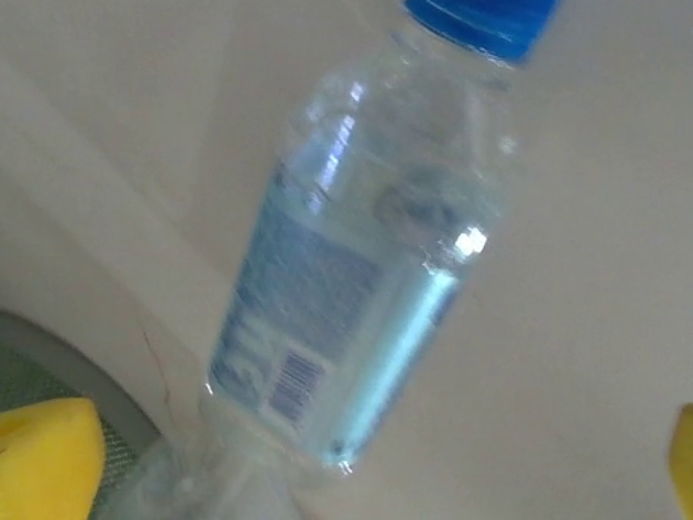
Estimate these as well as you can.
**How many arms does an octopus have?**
An octopus has eight arms.

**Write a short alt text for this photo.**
A slightly blurry close-up of a clear bottle with a blue cap, tilted against a pale surface, with yellow gripper tips at the edges.

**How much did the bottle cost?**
I can't tell what the bottle cost from this photo.

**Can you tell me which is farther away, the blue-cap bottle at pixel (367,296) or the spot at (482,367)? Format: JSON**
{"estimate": "spot at (482,367)"}

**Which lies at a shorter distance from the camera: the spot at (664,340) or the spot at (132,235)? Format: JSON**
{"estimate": "spot at (664,340)"}

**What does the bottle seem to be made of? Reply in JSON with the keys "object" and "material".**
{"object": "bottle", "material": "clear plastic"}

